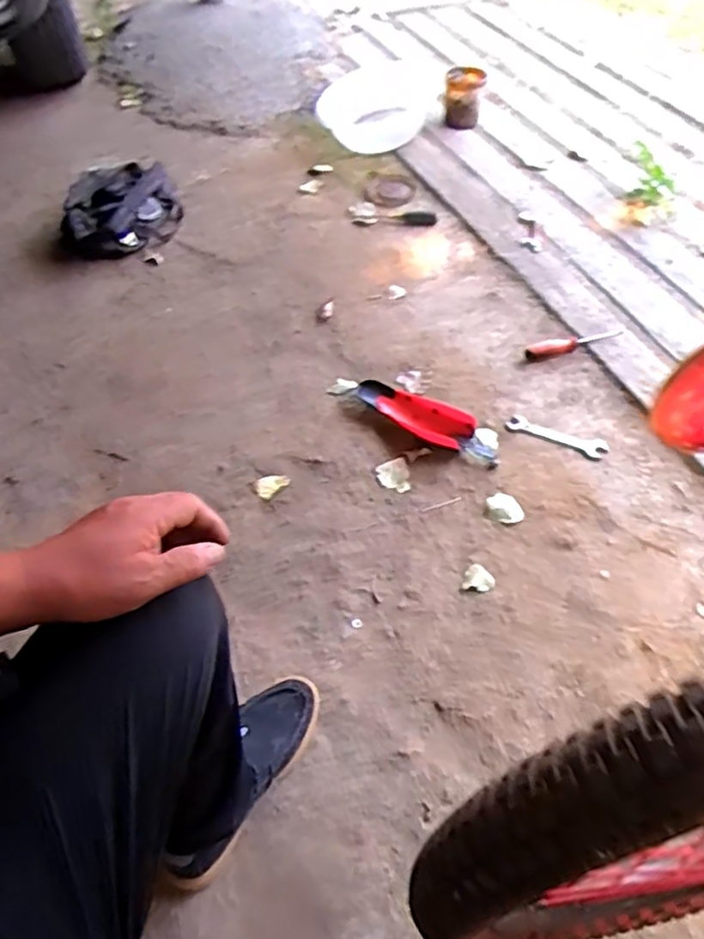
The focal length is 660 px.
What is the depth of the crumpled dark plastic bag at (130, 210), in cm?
162.5
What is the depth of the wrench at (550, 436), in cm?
121.7
